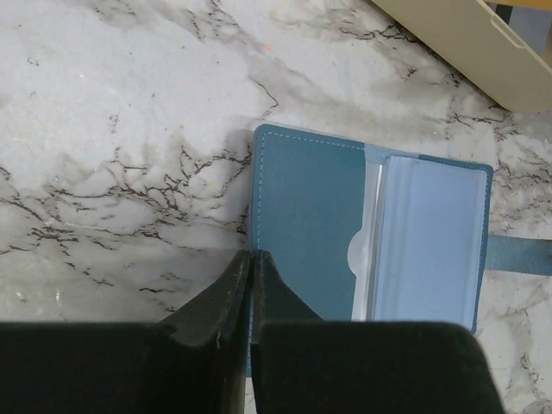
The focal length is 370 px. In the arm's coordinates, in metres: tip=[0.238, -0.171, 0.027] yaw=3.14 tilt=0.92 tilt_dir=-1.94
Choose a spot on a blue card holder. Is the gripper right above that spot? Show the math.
Blue card holder: at (368, 219)
Spot straight below the gripper: (239, 253)
Offset right in the picture ≈ 0.064 m
Offset up in the picture ≈ 0.014 m
Picture right, in the arm's axes = (cos(yaw), sin(yaw)) = (cos(3.14), sin(3.14)) = (-1.000, 0.002)
Picture up, in the arm's axes = (-sin(yaw), cos(yaw)) = (-0.002, -1.000)
Move = offset right · picture right + offset up · picture up = 0.064 · (-1.000, 0.002) + 0.014 · (-0.002, -1.000) = (-0.064, -0.014) m
Goal = tip + move = (0.238, -0.171) + (-0.064, -0.014) = (0.174, -0.185) m
Distance to move = √((-0.064)² + (-0.014)²) = 0.066 m
Lined up (within 0.02 m)? 0.066 ≥ 0.02, so no
